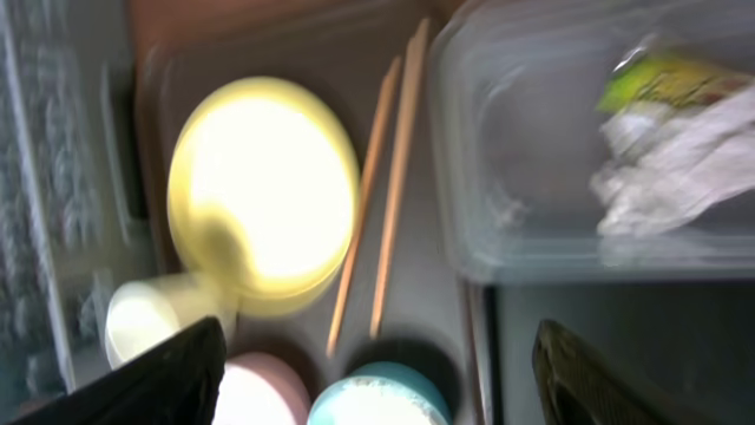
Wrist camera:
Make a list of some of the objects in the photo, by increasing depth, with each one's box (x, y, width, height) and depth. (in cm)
- crumpled plastic wrapper: [591, 84, 164, 151], 21.8 cm
- clear plastic bin: [428, 0, 327, 283], 26.4 cm
- teal cup: [308, 362, 145, 63], 28.1 cm
- wooden chopstick: [370, 18, 59, 321], 28.7 cm
- wooden chopstick: [327, 57, 74, 301], 29.3 cm
- dark brown tray: [137, 0, 345, 424], 30.4 cm
- yellow plate: [168, 77, 191, 238], 33.0 cm
- pink cup: [212, 353, 99, 72], 33.6 cm
- white cup: [105, 274, 132, 94], 34.5 cm

